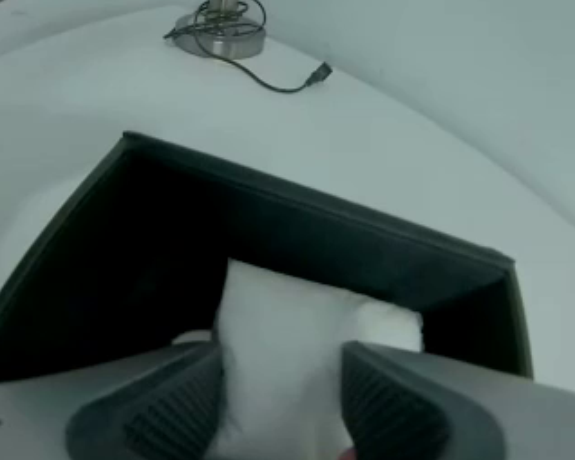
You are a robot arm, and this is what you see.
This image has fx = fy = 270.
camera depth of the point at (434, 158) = 33.3 centimeters
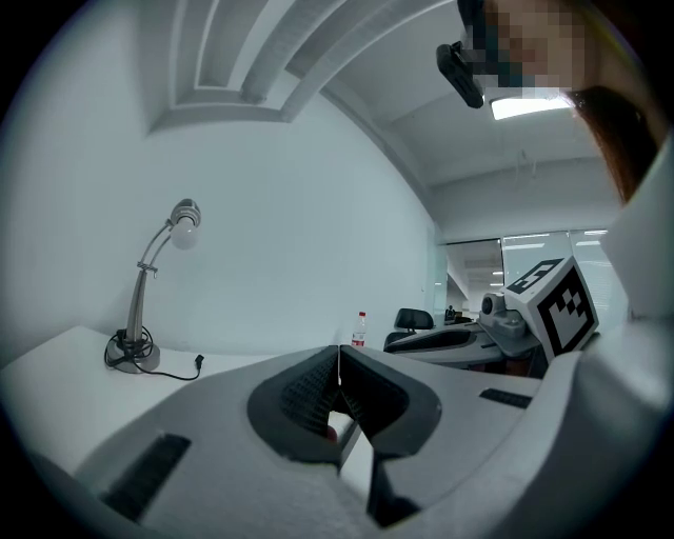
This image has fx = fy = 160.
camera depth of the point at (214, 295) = 46.4 centimeters
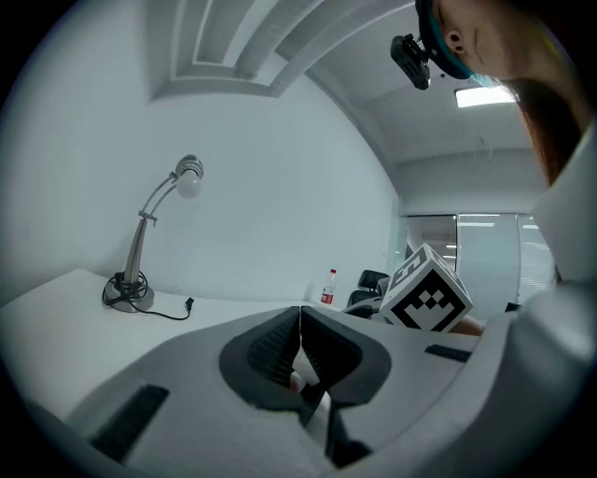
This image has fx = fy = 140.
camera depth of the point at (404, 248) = 205.0 centimeters
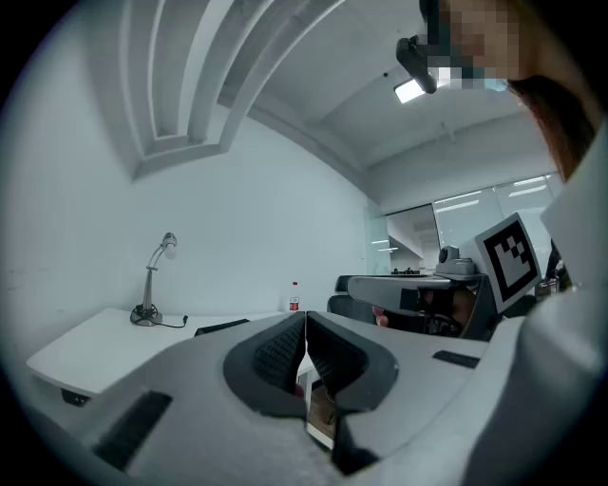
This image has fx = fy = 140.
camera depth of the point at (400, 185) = 236.9 centimeters
